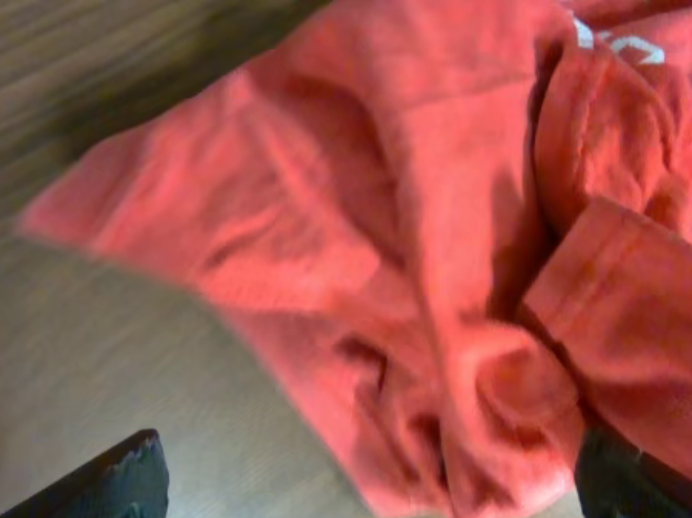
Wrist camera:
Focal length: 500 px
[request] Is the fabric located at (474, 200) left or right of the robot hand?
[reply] Looks like right.
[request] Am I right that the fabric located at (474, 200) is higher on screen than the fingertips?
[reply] Yes.
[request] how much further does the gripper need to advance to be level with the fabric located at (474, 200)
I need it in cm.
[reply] 6.7 cm from the fingertips.
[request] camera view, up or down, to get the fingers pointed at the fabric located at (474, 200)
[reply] Nudge it up.
